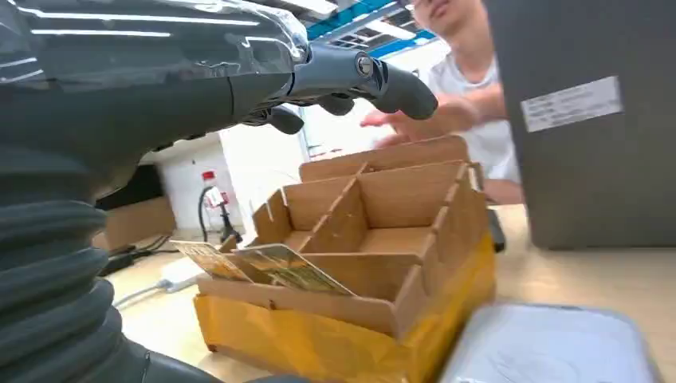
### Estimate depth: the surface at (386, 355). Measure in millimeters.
178

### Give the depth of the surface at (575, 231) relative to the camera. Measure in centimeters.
31.7

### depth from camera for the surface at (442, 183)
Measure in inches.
10.7

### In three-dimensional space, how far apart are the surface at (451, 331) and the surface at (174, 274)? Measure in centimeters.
39.7

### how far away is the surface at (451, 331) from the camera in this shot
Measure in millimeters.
210

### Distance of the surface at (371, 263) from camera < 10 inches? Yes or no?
Yes.

